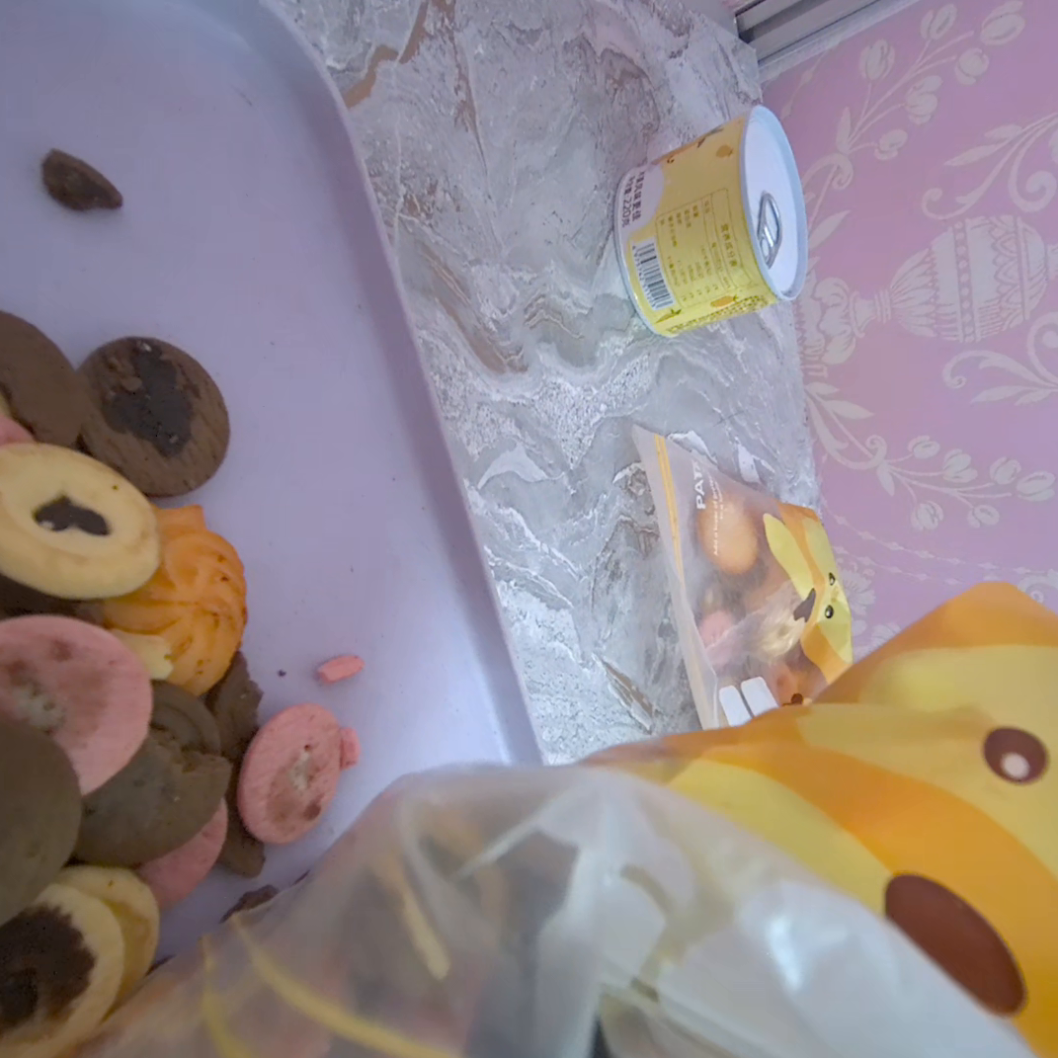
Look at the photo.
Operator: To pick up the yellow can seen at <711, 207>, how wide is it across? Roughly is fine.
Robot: Around 9cm
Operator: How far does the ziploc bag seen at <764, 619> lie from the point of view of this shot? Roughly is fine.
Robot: Around 36cm
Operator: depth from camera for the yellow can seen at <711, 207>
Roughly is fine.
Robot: Around 27cm
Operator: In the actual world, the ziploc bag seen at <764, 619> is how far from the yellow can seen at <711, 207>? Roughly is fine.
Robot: Around 19cm
